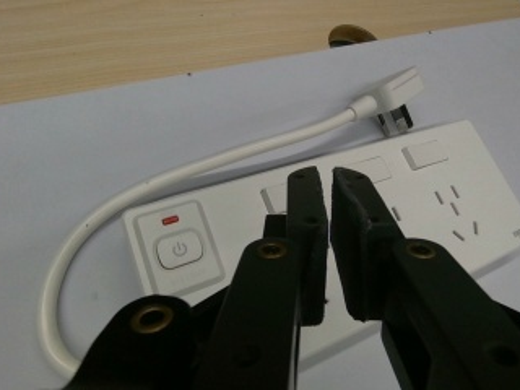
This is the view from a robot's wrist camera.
Scanning the picture left to right like English text, which would you reach first, the strip or the power button at <179, 249>? Answer: the power button
If you cropped rows off the bottom of the photo one at a time, which of the plug or the strip would disappear first? Answer: the strip
Suppose someone at the camera is told the plug is leftward of the power button at <179, 249>. Were they told the truth? Answer: no
